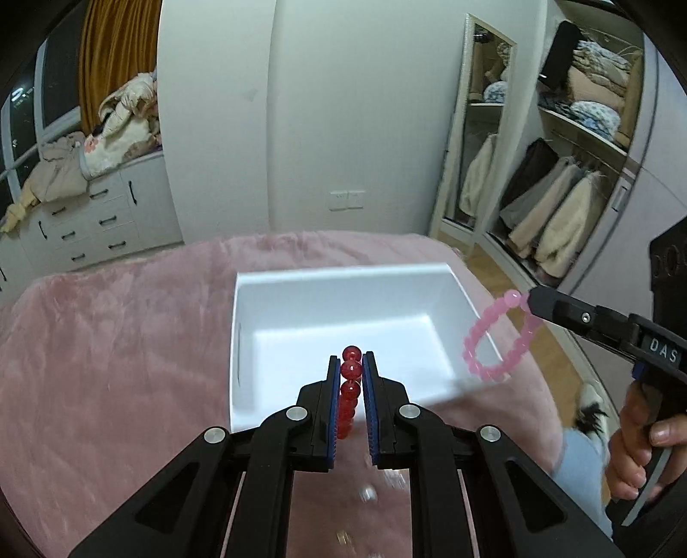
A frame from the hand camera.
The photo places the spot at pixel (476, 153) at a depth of 1.66 metres.
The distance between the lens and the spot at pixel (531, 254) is 1.37 metres.
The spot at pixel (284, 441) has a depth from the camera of 0.06 metres.
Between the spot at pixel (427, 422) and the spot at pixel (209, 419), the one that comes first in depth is the spot at pixel (427, 422).
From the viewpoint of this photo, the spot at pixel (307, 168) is 1.03 metres away.
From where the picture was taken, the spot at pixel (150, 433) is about 0.24 metres away.
